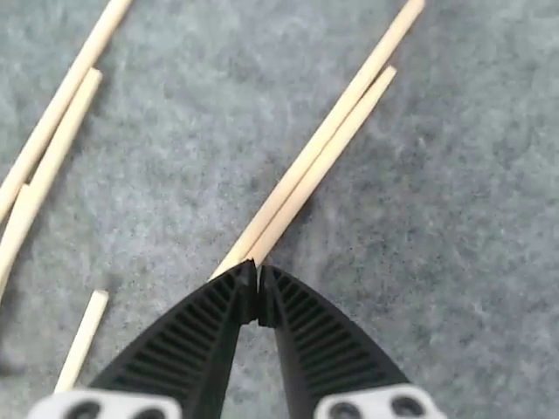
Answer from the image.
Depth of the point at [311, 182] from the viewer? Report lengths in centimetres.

around 13.9 centimetres

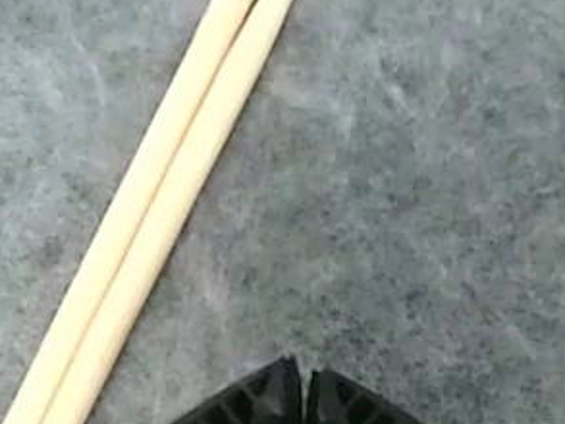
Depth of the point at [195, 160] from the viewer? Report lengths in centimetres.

around 13.7 centimetres

